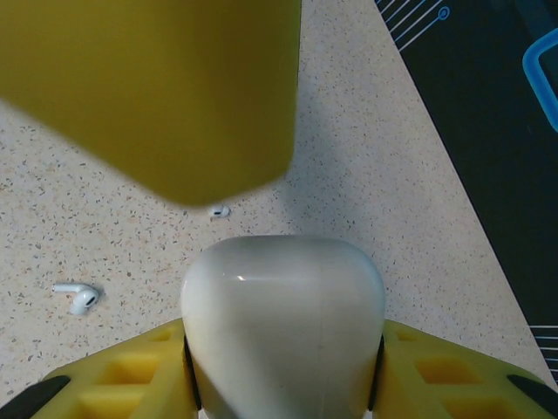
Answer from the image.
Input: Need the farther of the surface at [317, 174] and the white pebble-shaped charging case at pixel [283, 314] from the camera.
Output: The surface at [317, 174].
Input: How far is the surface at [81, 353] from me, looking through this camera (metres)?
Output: 0.259 metres.
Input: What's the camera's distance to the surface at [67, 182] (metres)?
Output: 0.286 metres.
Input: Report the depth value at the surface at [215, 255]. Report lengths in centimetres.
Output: 6.9 centimetres.
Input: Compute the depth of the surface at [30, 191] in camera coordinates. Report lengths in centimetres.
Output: 27.1 centimetres.
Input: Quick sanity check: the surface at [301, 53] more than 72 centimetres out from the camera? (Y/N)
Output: N.
